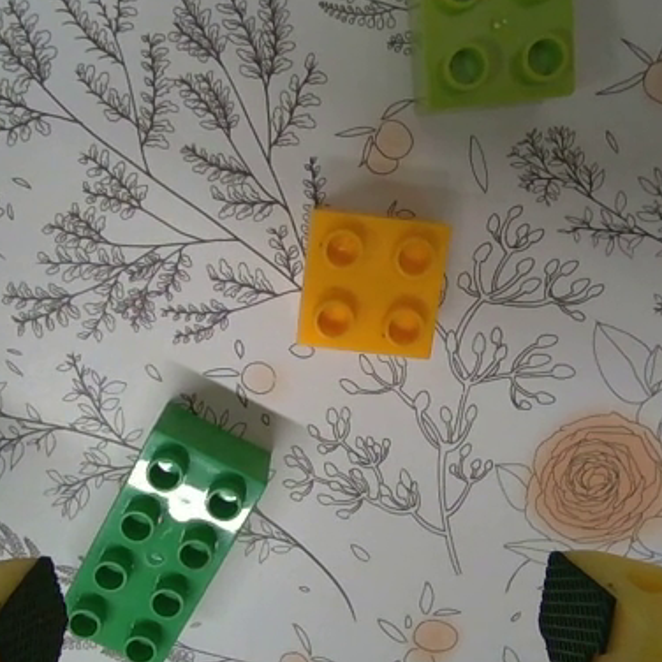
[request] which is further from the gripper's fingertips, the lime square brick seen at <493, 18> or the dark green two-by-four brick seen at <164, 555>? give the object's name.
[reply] lime square brick
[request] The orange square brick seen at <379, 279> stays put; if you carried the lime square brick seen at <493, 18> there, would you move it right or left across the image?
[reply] left
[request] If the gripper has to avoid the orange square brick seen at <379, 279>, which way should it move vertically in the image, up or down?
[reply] down
